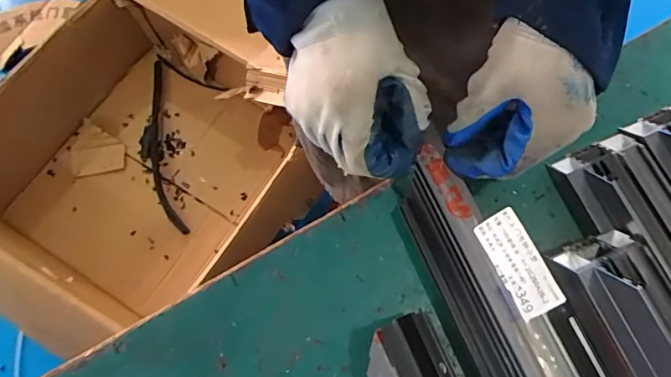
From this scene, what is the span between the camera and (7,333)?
3.914 feet

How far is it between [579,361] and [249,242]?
746mm

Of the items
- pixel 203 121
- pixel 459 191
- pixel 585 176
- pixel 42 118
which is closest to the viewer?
pixel 459 191

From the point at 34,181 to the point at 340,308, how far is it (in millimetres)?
1183

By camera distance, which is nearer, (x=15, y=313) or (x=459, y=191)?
(x=459, y=191)

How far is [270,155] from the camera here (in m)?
1.273

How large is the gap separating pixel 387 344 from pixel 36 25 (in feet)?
5.167

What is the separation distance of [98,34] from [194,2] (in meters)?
0.243

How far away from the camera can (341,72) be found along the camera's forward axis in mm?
277

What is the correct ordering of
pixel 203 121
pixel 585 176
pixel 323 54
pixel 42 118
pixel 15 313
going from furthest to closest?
pixel 203 121, pixel 42 118, pixel 15 313, pixel 585 176, pixel 323 54

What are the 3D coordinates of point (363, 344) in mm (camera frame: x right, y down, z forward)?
(23, 123, 371)

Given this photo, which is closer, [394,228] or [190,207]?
[394,228]

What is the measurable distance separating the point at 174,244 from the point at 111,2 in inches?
23.87

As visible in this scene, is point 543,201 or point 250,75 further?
point 250,75

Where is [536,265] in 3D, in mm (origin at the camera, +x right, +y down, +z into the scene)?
(131, 50, 294)

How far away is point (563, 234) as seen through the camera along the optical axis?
381 mm

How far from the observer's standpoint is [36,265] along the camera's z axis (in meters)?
1.039

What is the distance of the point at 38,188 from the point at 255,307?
112.8cm

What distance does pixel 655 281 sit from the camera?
12.81 inches

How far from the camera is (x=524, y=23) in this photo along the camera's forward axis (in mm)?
260

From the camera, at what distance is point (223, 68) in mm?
1333

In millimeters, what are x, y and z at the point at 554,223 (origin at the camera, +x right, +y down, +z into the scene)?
(187, 30, 386)

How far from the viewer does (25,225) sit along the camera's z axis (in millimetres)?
1222
